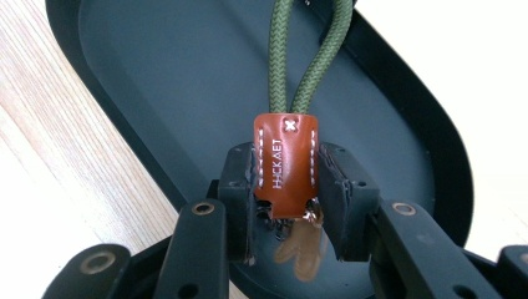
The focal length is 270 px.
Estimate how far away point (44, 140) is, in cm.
16.9
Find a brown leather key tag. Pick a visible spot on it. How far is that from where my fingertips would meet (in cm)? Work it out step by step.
Where the fingertips would meet: at (284, 165), depth: about 11.2 cm
Brown leather key tag: at (287, 142), depth: about 8.6 cm
Forward = object depth - fingertip depth = 8.6 - 11.2 = -2.6 cm
Right of the fingertips: about -0.1 cm
Down from the fingertips: about -0.9 cm
Straight-line distance = sqrt(forward^2 + right^2 + down^2) = sqrt((-2.6)^2 + (-0.1)^2 + (-0.9)^2) = 2.8 cm
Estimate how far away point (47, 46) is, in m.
0.181
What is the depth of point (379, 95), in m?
0.185
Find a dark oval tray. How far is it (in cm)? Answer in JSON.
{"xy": [167, 57], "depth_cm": 18.4}
